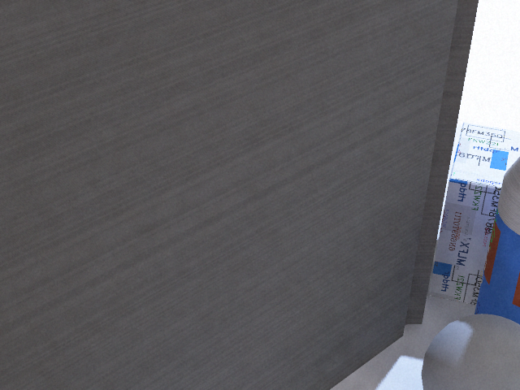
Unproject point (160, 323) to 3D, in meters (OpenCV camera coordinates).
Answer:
(-0.036, 0.047, 0.370)

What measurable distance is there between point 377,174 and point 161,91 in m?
0.146

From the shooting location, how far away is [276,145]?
1.232 feet

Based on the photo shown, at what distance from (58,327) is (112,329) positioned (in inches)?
1.01

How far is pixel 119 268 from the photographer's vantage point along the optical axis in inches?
13.39

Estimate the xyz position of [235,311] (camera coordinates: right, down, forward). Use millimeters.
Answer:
(-10, 46, 403)

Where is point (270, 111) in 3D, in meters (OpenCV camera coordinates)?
(0.004, -0.030, 0.364)

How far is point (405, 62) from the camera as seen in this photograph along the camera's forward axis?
16.38 inches

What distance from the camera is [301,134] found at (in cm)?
38.4

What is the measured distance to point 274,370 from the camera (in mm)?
445

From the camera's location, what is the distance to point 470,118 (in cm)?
72.6

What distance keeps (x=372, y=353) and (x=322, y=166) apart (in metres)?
0.142

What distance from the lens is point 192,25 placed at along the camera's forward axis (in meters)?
0.317

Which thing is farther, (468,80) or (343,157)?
(468,80)

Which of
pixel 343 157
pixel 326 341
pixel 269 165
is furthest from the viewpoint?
pixel 326 341

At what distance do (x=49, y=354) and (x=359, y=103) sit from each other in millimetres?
156

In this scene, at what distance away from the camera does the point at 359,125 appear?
411 millimetres

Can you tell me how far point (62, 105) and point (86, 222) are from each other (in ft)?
0.144

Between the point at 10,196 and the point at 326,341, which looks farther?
the point at 326,341

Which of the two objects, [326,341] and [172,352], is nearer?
[172,352]

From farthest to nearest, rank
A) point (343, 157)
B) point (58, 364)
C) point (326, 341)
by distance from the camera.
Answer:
1. point (326, 341)
2. point (343, 157)
3. point (58, 364)

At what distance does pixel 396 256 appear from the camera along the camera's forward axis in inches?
19.07

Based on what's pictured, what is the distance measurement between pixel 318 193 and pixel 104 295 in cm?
10.9
